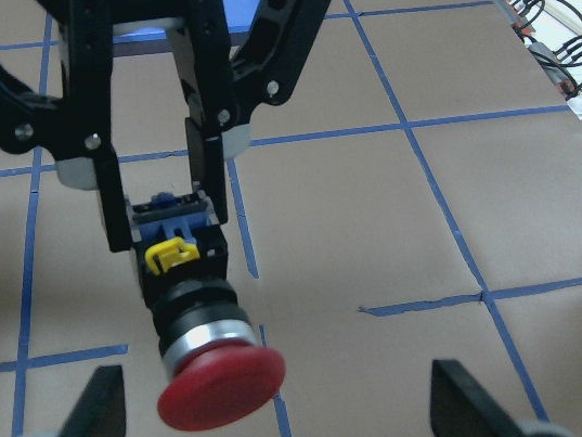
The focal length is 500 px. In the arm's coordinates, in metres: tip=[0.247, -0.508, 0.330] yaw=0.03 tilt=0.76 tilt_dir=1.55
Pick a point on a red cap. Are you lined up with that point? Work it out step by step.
Red cap: at (219, 398)
Going straight down, the gripper lands at: (273, 380)
Offset right in the image ~ -0.018 m
Offset up in the image ~ -0.004 m
Image right, in the arm's axes = (cos(yaw), sin(yaw)) = (cos(0.03), sin(0.03)) = (1.000, 0.030)
Image up, in the arm's axes = (-sin(yaw), cos(yaw)) = (-0.030, 1.000)
Move = offset right * image right + offset up * image up = -0.018 * (1.000, 0.030) + (-0.004) * (-0.030, 1.000) = (-0.018, -0.005) m
Target = tip + move = (0.247, -0.508) + (-0.018, -0.005) = (0.229, -0.513) m
Distance to move = sqrt((-0.018)**2 + (-0.005)**2) = 0.019 m
Lined up (within 0.02 m)? 0.019 < 0.02, so yes
